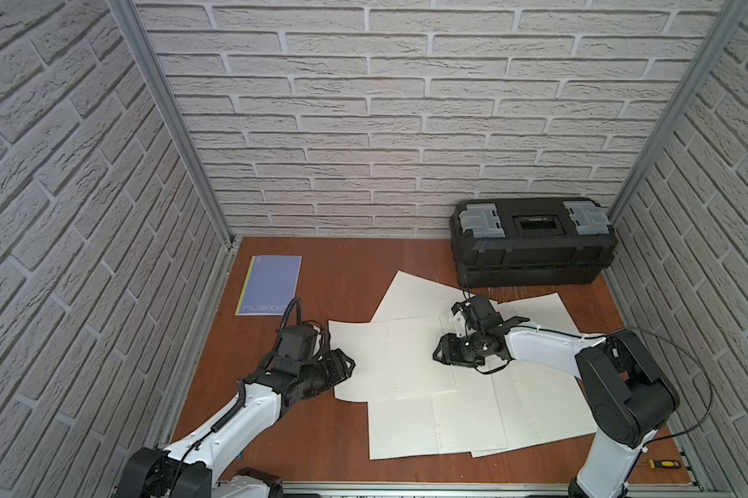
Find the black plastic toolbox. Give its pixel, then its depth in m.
(497, 242), 0.994 m
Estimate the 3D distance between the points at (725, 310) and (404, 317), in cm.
69.5
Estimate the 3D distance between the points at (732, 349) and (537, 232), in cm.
46.1
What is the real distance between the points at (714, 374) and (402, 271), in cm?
76.1
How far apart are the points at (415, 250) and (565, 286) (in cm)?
44.6
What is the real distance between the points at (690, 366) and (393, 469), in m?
0.711
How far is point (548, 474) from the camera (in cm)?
81.2
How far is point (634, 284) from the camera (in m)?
1.104
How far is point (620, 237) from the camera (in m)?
1.176
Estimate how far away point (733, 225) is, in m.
0.776
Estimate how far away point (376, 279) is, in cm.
114.5
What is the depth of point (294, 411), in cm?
88.6
